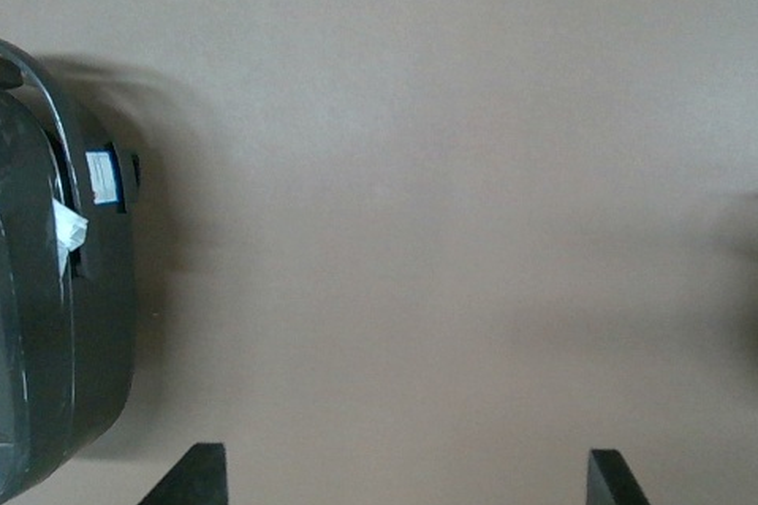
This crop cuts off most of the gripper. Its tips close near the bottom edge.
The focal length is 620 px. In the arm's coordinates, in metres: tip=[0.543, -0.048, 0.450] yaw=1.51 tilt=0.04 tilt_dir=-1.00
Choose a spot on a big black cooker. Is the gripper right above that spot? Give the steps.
Big black cooker: pixel (13, 290)
Going straight down, the gripper lands at: (452, 261)
Gap right in the picture ≈ -0.320 m
Gap up in the picture ≈ 0.008 m (as if seen from straight overhead; perspective puts the point's pixel below the landing spot)
Picture right, in the arm's axes = (cos(yaw), sin(yaw)) = (cos(1.51), sin(1.51)) = (0.061, 0.998)
Picture up, in the arm's axes = (-sin(yaw), cos(yaw)) = (-0.998, 0.061)
Move = gap right × picture right + gap up × picture up = -0.320 × (0.061, 0.998) + 0.008 × (-0.998, 0.061) = (-0.028, -0.319) m
Target = tip + move = (0.543, -0.048) + (-0.028, -0.319) = (0.515, -0.367) m
Distance to move = √((-0.028)² + (-0.319)²) = 0.320 m
Lined up (within 0.02 m)? 0.320 ≥ 0.02, so no
